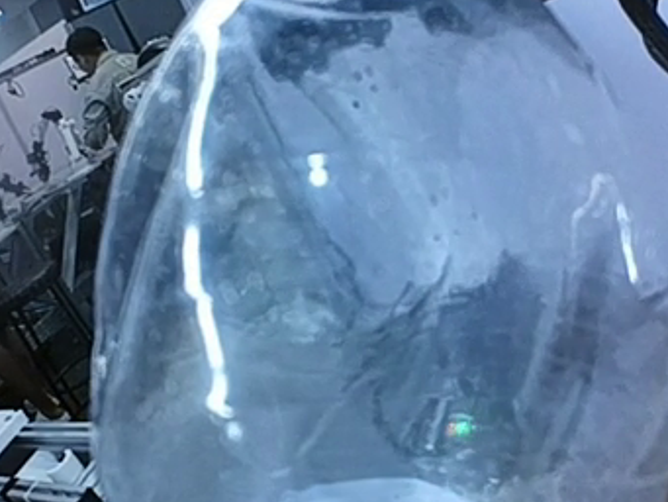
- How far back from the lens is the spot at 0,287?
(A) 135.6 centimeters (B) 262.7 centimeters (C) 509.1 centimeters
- B
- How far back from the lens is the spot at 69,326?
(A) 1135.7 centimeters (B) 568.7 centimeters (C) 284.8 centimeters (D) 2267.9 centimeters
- C
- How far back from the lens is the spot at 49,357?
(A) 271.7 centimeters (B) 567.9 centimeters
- A
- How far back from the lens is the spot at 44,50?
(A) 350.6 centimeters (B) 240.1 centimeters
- A
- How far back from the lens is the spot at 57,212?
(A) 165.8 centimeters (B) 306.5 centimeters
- B
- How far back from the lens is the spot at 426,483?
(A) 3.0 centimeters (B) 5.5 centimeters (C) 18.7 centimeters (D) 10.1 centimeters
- B
